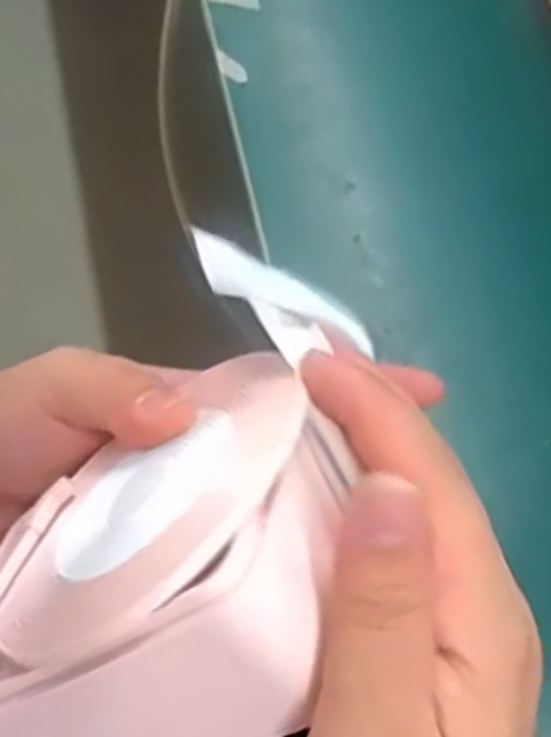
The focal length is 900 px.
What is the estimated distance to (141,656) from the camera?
0.649 feet

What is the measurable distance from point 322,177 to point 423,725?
319 mm

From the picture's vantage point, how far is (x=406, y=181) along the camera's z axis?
44.6 centimetres

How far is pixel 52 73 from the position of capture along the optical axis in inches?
59.85

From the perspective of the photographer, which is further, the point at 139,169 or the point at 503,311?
the point at 139,169

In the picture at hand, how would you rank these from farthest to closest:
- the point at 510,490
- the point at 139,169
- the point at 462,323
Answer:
the point at 139,169 → the point at 462,323 → the point at 510,490

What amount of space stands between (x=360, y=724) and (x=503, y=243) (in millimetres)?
299

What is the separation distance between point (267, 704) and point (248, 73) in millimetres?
362

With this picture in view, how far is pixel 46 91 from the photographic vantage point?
152.0 cm

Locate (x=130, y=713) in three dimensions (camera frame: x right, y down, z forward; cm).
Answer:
(-3.4, 8.1, 20.8)

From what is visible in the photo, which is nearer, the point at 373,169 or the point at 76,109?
the point at 373,169

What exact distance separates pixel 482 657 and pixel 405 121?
1.076 ft

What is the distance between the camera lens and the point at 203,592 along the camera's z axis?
19.0cm

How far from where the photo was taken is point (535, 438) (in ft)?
1.253

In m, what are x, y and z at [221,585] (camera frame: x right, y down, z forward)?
(-0.011, 0.046, 0.190)

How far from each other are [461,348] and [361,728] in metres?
0.249

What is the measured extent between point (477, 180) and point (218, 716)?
318mm

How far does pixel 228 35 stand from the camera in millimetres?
489

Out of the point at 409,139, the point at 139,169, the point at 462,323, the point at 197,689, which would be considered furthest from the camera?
the point at 139,169

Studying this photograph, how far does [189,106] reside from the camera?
0.539m

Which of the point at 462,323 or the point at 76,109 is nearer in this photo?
the point at 462,323

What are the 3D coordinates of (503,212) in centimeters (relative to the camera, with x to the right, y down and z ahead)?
(11.2, -7.6, 43.8)

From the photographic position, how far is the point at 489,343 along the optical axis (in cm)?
40.6
